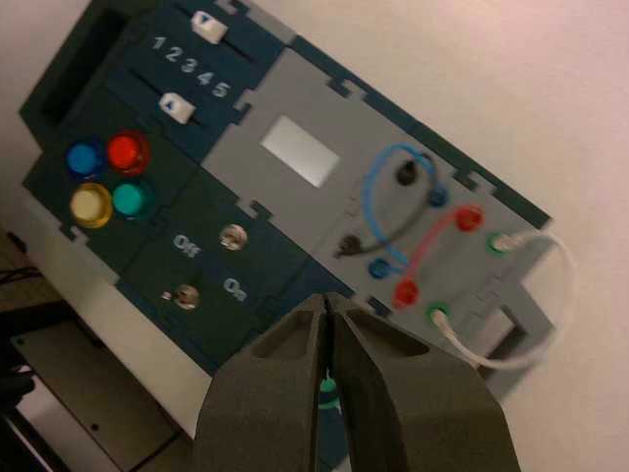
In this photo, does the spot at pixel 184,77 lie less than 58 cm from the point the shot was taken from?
Yep
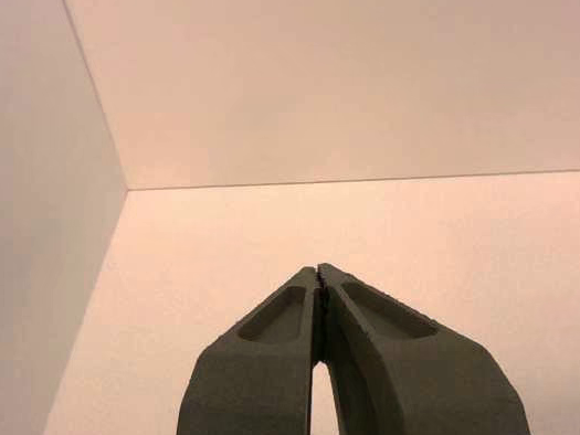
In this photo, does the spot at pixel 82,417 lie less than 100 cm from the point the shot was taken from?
Yep
